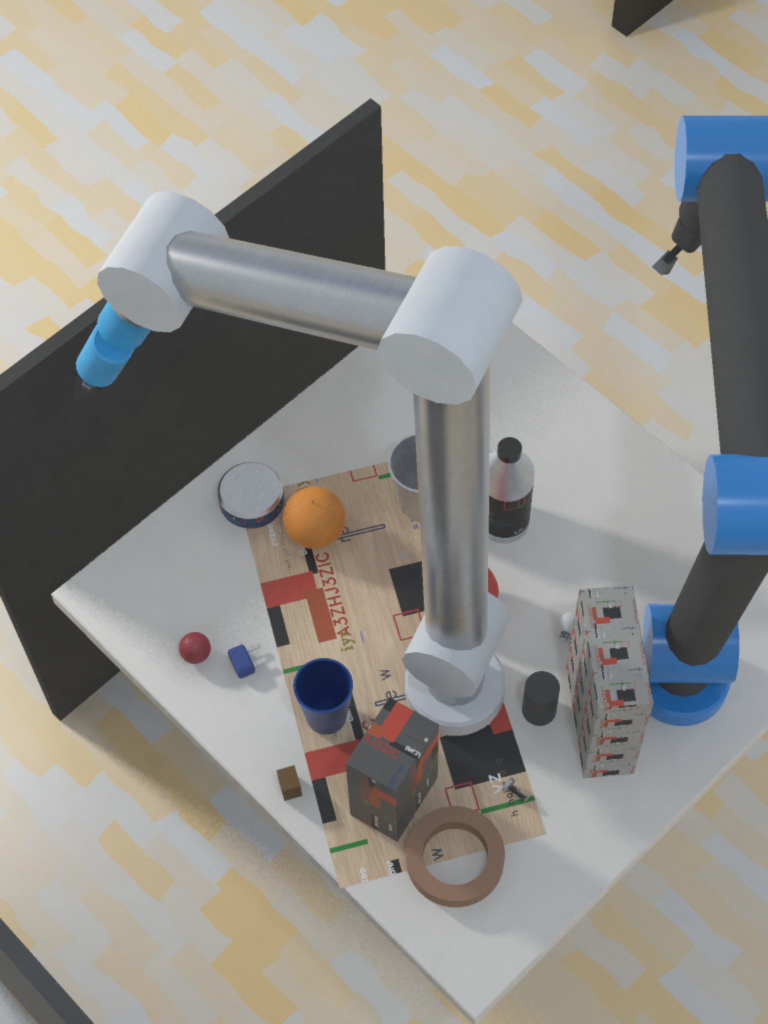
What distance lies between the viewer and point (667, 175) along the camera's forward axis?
3441 mm

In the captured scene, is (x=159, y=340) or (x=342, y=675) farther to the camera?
(x=159, y=340)

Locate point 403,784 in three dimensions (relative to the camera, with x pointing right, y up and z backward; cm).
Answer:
(2.2, -30.2, -200.9)

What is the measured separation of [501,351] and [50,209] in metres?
1.285

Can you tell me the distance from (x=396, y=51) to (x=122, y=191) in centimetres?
62.8

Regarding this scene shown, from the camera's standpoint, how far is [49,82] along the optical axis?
3.584 m

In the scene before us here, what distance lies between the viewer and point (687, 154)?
1.900 metres

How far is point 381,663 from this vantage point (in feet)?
7.377

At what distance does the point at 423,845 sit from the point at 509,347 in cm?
72.8

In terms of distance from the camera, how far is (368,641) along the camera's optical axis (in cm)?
226.4

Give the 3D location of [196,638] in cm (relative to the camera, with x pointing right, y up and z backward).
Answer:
(-23.0, -15.5, -222.7)

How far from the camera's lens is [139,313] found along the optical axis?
1.772 m

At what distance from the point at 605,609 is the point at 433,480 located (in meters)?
0.392

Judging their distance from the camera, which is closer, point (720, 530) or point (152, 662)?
point (720, 530)

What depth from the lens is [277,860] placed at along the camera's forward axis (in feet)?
9.147

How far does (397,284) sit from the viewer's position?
1.575 m

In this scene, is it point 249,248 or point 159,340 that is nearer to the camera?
point 249,248

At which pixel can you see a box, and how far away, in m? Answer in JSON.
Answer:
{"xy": [608, 681], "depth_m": 2.000}
